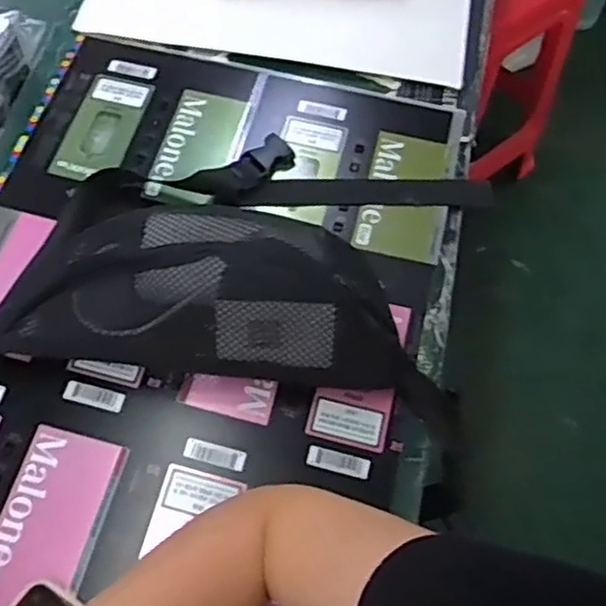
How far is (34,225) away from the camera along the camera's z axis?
545 mm

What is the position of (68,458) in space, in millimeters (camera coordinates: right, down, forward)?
(-162, 108, 472)

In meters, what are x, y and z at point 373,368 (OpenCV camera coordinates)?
(0.048, 0.045, 0.475)

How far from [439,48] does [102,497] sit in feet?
1.641

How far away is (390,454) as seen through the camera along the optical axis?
481mm

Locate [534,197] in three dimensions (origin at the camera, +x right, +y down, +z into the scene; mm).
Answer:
(505, -230, 1514)

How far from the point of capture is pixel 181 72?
63.1 cm

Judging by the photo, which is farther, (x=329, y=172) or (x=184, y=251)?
(x=329, y=172)

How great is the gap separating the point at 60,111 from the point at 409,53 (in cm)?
32.7

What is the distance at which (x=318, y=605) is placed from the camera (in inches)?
13.38

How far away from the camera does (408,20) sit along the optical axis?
673mm

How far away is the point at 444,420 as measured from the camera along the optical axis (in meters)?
0.497

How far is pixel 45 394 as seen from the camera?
0.488 meters

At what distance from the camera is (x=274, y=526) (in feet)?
1.218

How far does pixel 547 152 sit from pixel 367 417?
4.108 ft

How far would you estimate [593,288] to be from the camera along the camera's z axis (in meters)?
1.466

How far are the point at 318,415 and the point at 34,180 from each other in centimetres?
30.7

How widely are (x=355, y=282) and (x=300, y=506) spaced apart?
0.526 ft

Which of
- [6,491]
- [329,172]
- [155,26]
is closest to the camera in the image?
[6,491]

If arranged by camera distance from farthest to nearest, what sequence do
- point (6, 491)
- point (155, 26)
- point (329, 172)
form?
point (155, 26) > point (329, 172) > point (6, 491)

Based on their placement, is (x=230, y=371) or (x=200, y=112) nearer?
(x=230, y=371)

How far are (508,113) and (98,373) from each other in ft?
4.106

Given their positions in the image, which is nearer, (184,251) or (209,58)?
(184,251)
